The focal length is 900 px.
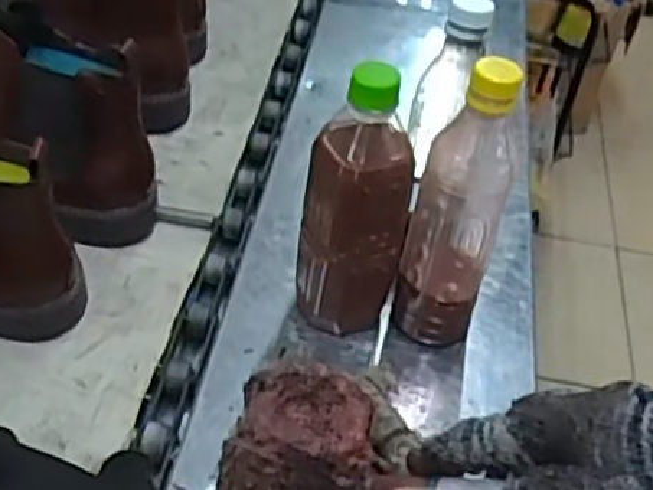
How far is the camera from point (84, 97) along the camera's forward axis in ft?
2.156

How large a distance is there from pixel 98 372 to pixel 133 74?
217mm

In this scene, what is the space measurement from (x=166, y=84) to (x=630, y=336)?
120.9 cm

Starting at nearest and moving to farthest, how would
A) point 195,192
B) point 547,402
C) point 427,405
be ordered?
point 547,402 → point 427,405 → point 195,192

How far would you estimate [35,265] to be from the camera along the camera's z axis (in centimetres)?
60.8

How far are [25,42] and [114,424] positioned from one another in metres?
0.288

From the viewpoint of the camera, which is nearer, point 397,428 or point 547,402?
point 547,402

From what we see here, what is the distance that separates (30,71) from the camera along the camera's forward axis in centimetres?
65.7

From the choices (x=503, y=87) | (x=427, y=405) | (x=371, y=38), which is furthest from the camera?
(x=371, y=38)

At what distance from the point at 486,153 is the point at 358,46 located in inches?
16.62

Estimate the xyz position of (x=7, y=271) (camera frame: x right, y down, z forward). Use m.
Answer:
(-0.215, 0.018, 0.604)

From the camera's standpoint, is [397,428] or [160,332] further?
[160,332]

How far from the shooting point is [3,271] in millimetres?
604

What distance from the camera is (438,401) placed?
2.021 ft

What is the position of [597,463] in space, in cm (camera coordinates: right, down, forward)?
(12.5, 10.1, 42.0)

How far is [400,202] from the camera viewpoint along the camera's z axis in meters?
0.578

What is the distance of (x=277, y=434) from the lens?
476mm

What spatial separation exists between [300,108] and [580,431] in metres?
0.512

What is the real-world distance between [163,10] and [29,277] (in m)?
0.308

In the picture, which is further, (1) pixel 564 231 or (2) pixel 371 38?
(1) pixel 564 231

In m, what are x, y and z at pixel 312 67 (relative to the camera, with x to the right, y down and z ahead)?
(-0.014, -0.178, 0.903)

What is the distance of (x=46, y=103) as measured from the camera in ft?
2.177

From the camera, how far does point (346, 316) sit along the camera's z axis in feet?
2.105
